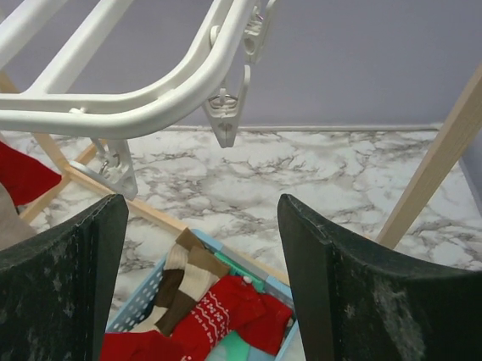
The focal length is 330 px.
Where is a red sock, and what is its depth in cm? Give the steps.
Position in the image: (230, 305)
Opposite edges: (202, 299), (228, 333)
Apparent span = √((228 - 202)² + (333 - 299)²) = 43 px
Physical span ≈ 5.7 cm
Distance from the camera = focal length · physical span / apparent span = 330 · 5.7 / 43 = 43.7 cm
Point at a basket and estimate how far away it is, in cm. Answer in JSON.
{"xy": [134, 312], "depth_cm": 48.7}
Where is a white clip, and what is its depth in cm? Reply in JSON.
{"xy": [253, 41], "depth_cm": 21.3}
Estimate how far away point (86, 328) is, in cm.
10.2
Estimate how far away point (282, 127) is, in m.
0.753
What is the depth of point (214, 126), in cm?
19.9
